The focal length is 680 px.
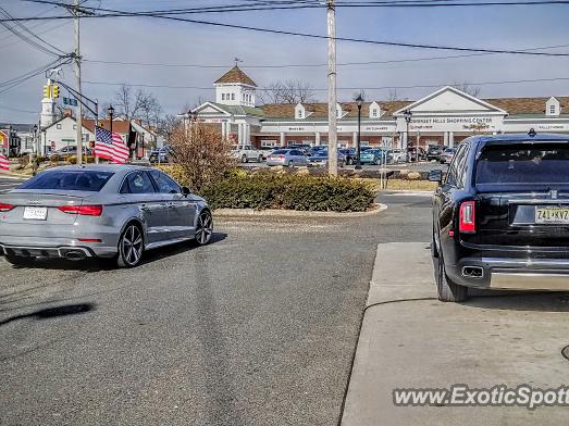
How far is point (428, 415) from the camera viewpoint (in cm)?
407

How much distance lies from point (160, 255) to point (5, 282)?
2753mm

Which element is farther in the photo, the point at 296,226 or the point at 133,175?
the point at 296,226

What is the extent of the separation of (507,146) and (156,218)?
570cm

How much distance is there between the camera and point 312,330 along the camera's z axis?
6.17 meters

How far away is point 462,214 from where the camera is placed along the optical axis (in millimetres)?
6085

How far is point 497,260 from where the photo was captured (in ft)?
19.4

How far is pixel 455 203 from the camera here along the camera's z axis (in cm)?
625

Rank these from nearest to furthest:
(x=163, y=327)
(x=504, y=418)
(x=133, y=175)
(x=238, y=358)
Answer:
(x=504, y=418), (x=238, y=358), (x=163, y=327), (x=133, y=175)

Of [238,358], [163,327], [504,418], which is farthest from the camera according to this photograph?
[163,327]

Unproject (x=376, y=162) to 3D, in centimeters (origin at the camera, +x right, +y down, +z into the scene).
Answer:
(781, -427, 5720)

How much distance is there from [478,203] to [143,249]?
18.1 ft

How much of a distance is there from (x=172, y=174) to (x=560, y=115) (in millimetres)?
63460

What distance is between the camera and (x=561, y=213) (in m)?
5.82

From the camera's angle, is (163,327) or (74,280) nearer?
(163,327)

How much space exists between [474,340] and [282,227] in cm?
929

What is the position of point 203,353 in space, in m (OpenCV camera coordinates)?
(-0.64, 1.13, 5.48)

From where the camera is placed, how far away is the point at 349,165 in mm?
55505

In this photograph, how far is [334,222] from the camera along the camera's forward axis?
15.8 metres

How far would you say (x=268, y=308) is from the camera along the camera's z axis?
7053 millimetres

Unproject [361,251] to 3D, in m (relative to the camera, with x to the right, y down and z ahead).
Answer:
(1.26, 0.63, 11.06)

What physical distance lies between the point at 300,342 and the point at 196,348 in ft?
2.88

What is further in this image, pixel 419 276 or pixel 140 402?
pixel 419 276
